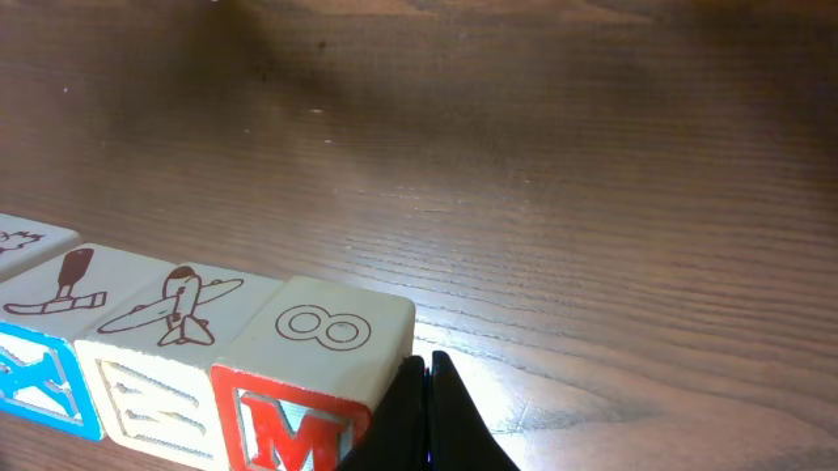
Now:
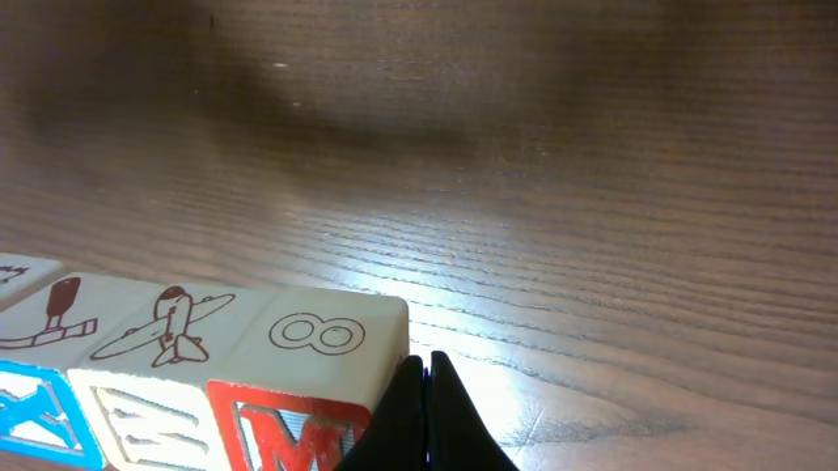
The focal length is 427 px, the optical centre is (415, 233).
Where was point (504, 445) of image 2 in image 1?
[498, 433]
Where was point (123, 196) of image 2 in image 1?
[177, 215]
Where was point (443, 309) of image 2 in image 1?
[444, 310]
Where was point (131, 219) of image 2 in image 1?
[183, 234]
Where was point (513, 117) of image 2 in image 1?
[502, 152]
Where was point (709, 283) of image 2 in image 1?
[663, 287]
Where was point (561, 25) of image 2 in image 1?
[538, 82]
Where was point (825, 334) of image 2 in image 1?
[759, 329]
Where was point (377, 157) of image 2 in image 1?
[392, 184]
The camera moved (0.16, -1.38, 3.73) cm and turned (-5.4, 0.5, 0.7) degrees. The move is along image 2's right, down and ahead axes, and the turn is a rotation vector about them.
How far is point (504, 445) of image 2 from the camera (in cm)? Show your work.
Same point in image 1: (498, 433)
Lens distortion: small
Corrected for the turn = (498, 433) rotated by (5.4, -0.5, -0.7) degrees = (493, 385)
Parallax in y = 385 - 445 = -60 px
Pixels from centre = 385 - 233 = 152 px
Depth = (focal length · move down - pixels from centre · move ahead) / parallax = (427 · (-1.38) - 152 · 3.73) / (-60) = (-589.26 - 566.96) / (-60) = -1156.22 / (-60) = 19.3 cm
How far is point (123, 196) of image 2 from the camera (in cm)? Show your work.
Same point in image 1: (177, 215)
Lens distortion: small
Corrected for the turn = (177, 215) rotated by (5.4, -0.5, -0.7) degrees = (170, 177)
Parallax in x = 170 - 123 = 47 px
Pixels from centre = 170 - 415 = -245 px
Depth = (focal length · move right - pixels from centre · move ahead) / parallax = (427 · 0.16 - (-245) · 3.73) / 47 = (68.32 - (-913.85)) / 47 = 982.17 / 47 = 20.9 cm
